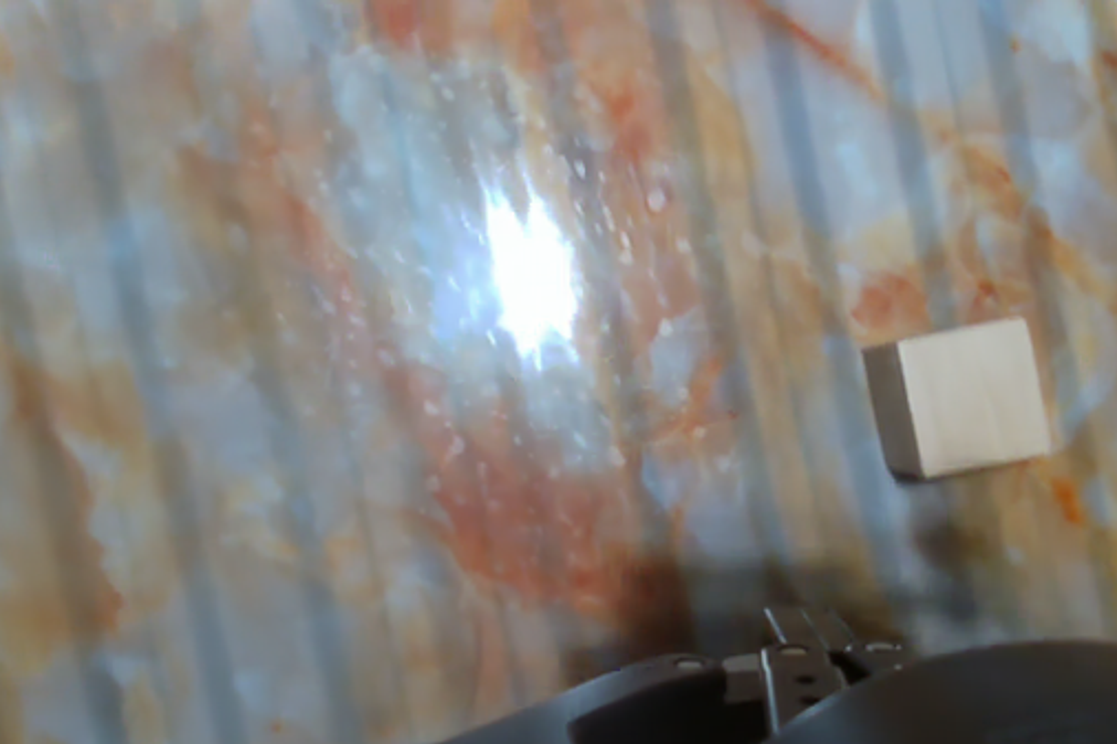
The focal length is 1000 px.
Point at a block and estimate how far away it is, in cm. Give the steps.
Pixel: (956, 389)
Edge pixels: (875, 417), (1037, 384)
Size in the image = √((1037 − 875)² + (417 − 384)²) = 165 px
Real size ≈ 6.2 cm
Distance from the camera = focal length × real size ÷ size in the image = 1000 × 6.2 ÷ 165 = 37.6 cm
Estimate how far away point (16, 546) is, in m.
0.392
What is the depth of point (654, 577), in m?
0.407
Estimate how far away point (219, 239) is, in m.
0.395
